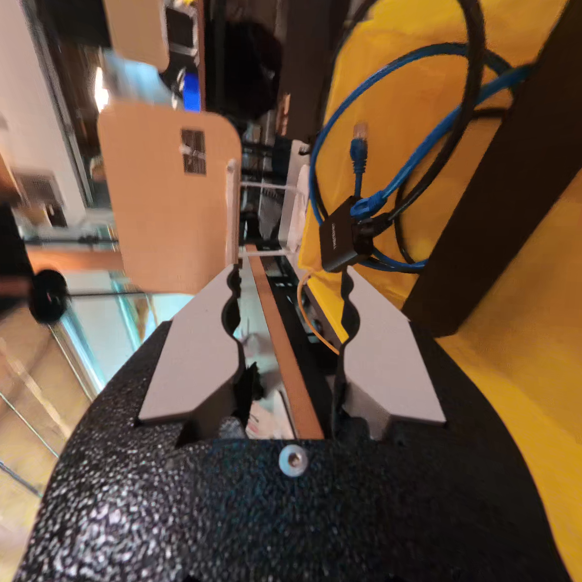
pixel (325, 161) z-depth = 9 in.
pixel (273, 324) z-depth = 18 in.
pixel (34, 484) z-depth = 141 in.
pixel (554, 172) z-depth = 5 in.
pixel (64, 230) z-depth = 132 in.
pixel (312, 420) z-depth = 13 in.
